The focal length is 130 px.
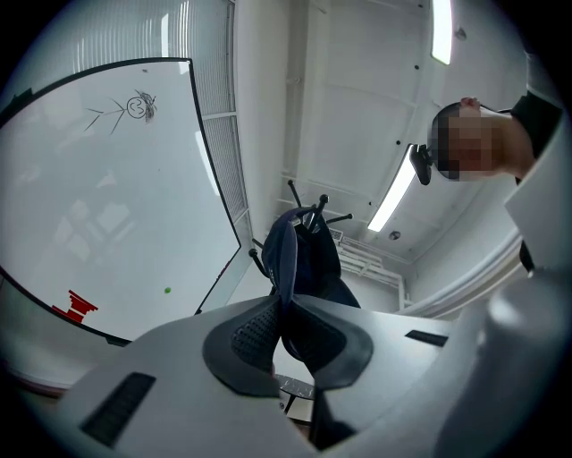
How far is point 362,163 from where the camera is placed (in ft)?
5.96

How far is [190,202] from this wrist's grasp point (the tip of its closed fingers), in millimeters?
653

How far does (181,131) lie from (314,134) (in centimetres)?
196.2

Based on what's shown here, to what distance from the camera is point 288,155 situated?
7.427 feet

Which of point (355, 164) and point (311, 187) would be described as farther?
point (311, 187)

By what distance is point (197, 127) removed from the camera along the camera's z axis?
0.46 metres

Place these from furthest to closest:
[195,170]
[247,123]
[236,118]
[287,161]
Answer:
1. [287,161]
2. [247,123]
3. [236,118]
4. [195,170]

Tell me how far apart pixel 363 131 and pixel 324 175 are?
923 mm

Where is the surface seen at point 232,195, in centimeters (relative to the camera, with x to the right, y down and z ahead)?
(-57.7, -36.5, 143.0)

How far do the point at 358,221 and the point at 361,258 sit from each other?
0.72m

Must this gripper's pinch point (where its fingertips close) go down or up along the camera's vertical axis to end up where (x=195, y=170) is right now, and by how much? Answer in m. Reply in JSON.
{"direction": "up", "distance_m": 0.320}

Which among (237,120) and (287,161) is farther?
(287,161)

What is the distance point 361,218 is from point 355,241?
0.48m

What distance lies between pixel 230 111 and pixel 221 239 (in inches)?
44.86

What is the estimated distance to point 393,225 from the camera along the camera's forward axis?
2107 millimetres

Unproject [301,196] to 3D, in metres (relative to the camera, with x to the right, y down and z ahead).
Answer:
(0.340, -0.633, 2.628)

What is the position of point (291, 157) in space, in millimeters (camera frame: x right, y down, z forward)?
(131, -1270, 2271)

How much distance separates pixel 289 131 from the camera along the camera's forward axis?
1981mm

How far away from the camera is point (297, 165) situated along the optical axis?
7.438ft

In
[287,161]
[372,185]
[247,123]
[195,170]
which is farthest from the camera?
[287,161]

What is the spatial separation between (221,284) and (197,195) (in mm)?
1451

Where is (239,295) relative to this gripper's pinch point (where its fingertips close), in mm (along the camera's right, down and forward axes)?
(-742, 1039, 1876)

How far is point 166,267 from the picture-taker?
0.48m

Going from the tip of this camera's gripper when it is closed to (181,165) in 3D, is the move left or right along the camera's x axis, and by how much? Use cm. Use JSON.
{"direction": "left", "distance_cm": 43.9}

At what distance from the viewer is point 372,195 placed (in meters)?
2.08

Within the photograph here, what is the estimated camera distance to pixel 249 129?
1261mm

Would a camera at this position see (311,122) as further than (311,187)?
No
